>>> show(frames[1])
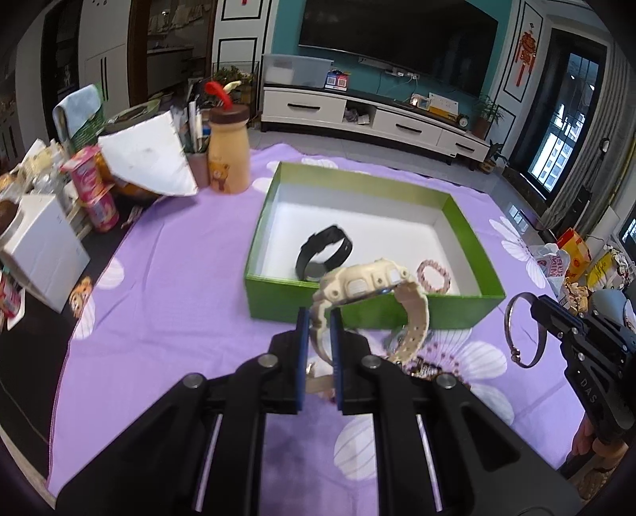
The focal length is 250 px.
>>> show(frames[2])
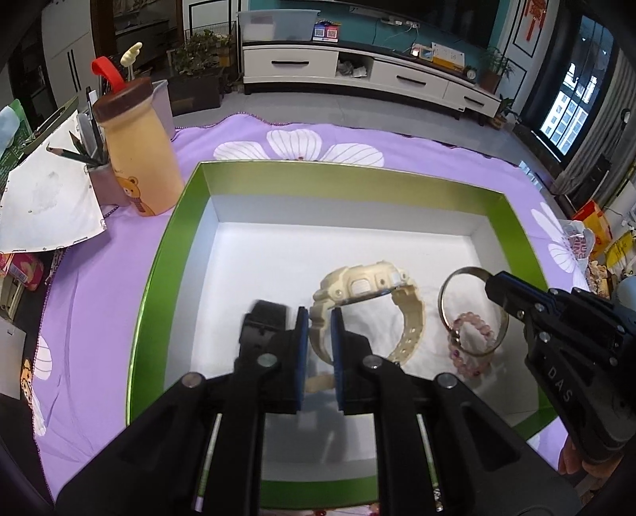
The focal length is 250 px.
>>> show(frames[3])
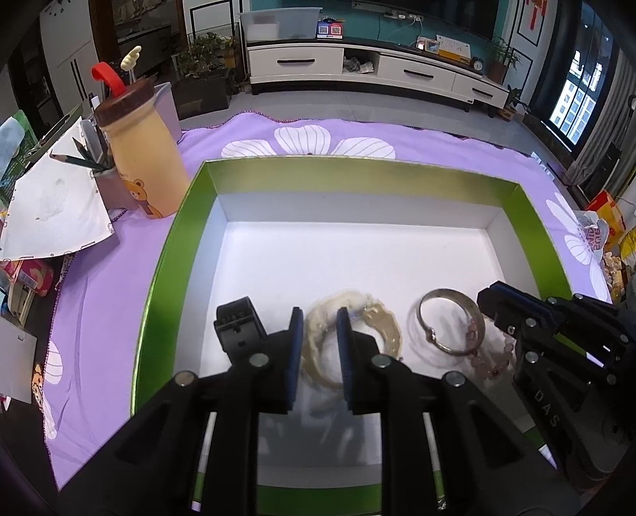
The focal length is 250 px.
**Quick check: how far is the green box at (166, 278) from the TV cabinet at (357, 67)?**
177.0 cm

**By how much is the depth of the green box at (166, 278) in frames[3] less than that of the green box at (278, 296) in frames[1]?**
8.6 cm

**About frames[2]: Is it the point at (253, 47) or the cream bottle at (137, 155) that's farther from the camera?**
The point at (253, 47)

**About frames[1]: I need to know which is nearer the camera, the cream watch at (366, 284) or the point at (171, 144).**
The cream watch at (366, 284)

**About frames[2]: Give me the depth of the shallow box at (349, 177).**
17.9 cm

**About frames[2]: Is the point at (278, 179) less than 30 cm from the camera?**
Yep

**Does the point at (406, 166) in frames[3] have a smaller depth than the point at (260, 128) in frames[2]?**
Yep

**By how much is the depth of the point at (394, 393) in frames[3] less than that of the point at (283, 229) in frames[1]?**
27.5 cm

